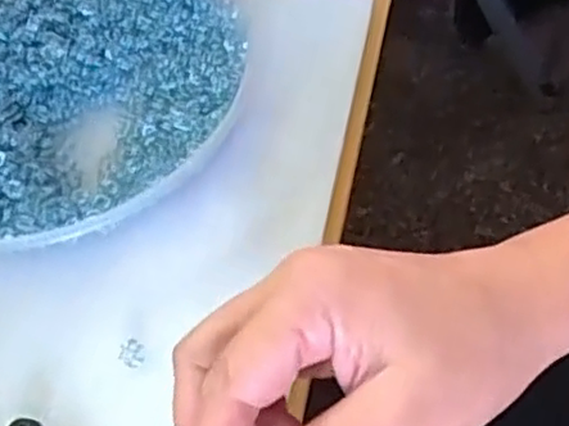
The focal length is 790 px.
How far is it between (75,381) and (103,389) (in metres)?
0.015

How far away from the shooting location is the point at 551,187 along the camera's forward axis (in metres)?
1.078

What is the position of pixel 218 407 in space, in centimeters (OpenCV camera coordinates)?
(-1.9, 5.8, 24.0)

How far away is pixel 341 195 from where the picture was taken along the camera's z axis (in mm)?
464

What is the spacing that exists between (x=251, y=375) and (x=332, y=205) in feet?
0.734

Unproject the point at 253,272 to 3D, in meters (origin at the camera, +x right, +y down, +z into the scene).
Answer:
(-0.016, 0.031, 0.412)

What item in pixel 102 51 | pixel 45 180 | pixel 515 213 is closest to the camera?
pixel 45 180

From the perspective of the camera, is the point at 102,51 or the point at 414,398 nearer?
the point at 414,398

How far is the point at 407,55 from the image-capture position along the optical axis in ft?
3.907

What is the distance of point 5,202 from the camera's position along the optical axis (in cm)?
41.2

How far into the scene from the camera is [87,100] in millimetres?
464

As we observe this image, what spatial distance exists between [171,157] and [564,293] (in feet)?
0.765

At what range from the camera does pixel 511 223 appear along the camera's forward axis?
42.04 inches

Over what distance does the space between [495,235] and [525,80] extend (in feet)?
0.892

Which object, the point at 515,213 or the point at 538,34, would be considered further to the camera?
the point at 538,34

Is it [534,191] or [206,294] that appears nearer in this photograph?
[206,294]

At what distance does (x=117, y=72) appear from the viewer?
474 millimetres

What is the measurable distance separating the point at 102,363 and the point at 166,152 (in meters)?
0.117

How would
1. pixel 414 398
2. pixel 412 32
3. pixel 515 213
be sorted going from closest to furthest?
1. pixel 414 398
2. pixel 515 213
3. pixel 412 32

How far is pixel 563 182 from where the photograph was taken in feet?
3.546

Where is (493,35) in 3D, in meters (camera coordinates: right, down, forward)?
(0.315, -0.267, 1.171)

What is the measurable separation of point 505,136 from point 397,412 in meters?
0.949

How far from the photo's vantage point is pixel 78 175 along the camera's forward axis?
436 mm
